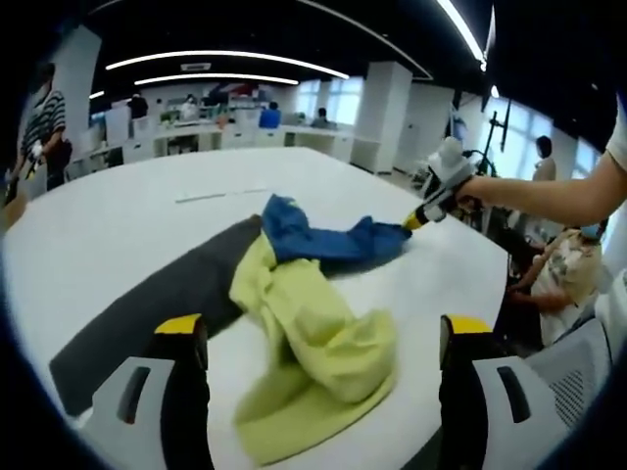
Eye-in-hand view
**Which is nearer in depth, the surface at column 262, row 355 or the surface at column 311, row 236?**
the surface at column 262, row 355

**What's the depth of the surface at column 272, row 235 in this frame?**
around 11.6 inches

**Does the surface at column 480, row 147 appear closer to the camera than the surface at column 280, row 235 in this picture?**
no

**If I'm looking through this camera, how far away is the surface at column 432, row 82?**
around 137.9 inches

**Is the surface at column 442, row 100 less than 300 inches out from the lens?**
yes

